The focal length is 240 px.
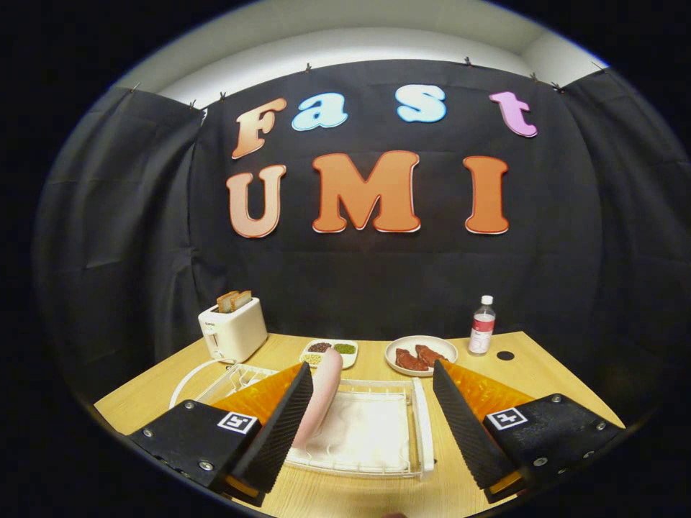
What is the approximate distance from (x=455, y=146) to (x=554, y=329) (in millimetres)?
834

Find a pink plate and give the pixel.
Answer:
(322, 394)

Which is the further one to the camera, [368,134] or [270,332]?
[270,332]

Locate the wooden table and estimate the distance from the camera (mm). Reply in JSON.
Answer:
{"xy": [543, 378], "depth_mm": 324}

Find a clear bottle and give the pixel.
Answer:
[482, 326]

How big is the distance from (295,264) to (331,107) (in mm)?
693

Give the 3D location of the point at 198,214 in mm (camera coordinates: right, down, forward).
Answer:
(-678, -236, 912)

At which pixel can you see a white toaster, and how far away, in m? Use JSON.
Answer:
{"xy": [233, 330], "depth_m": 0.528}

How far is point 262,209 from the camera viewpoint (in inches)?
32.42

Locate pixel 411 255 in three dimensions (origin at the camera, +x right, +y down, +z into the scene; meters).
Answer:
(0.204, -0.015, 0.712)

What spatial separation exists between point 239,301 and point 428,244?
59.5 cm

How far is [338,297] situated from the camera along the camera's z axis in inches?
31.05

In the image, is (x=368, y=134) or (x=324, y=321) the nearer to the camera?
(x=368, y=134)

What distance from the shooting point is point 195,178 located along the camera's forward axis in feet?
2.97

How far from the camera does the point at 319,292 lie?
2.640 ft

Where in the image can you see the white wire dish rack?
(426, 425)

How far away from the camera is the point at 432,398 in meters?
0.37

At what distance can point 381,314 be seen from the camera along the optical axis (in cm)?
75.8

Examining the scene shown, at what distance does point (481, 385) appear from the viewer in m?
0.09

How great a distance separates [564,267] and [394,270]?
2.059 feet

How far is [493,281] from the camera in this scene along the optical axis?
2.142ft

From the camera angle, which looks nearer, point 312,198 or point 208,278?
point 312,198
